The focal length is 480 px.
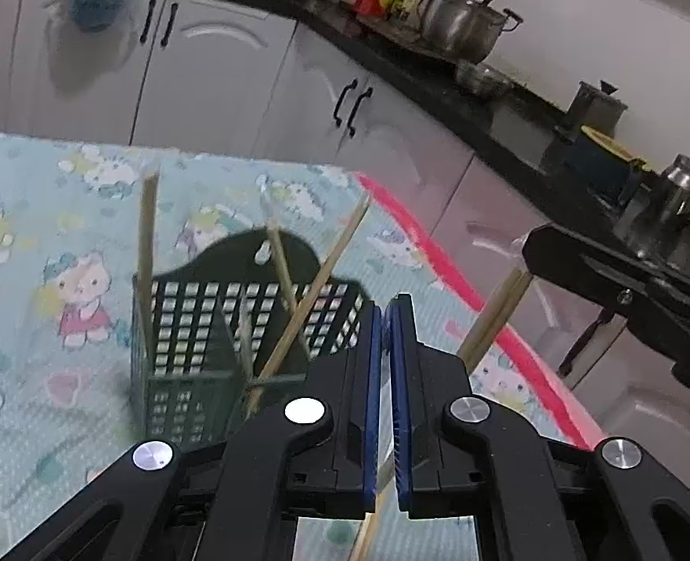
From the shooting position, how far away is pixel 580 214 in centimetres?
61.2

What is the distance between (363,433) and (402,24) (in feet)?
5.544

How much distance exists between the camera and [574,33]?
112.7cm

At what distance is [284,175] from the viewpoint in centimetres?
72.9

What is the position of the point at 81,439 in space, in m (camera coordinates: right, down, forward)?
(-0.192, 0.122, 0.303)

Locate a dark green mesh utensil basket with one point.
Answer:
(191, 331)

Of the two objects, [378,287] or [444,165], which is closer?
[378,287]

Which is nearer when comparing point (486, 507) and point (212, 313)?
point (486, 507)

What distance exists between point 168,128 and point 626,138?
51.42 inches

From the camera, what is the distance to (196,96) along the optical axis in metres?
1.318

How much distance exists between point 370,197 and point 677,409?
0.575m

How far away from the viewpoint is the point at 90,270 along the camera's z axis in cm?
43.0

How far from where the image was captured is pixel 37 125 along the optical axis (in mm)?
1145

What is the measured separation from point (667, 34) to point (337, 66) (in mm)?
873

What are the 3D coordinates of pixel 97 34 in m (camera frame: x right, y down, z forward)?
(-0.680, -0.624, 1.046)

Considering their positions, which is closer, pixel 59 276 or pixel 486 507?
pixel 486 507

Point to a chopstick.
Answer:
(489, 323)

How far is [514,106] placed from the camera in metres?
1.120

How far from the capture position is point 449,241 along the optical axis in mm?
853
